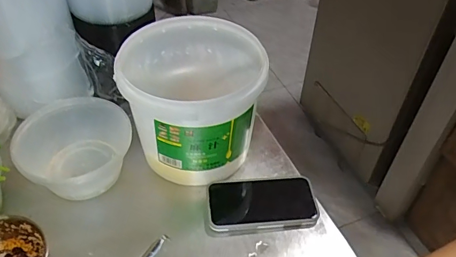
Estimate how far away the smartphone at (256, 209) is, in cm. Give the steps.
Edges: (207, 211), (316, 201)
Real size parallel to the image plane ≈ 16.8 cm
Apparent size = √((316 − 207)² + (211 − 201)²) = 109 px
Focal length ≈ 400 px
Distance = focal length × real size / apparent size = 400 × 16.8 / 109 = 61.7 cm
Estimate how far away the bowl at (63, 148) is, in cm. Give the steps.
Edges: (10, 143), (130, 143)
Real size parallel to the image plane ≈ 19.2 cm
Apparent size = 130 − 10 = 120 px
Distance = focal length × real size / apparent size = 400 × 19.2 / 120 = 64.0 cm
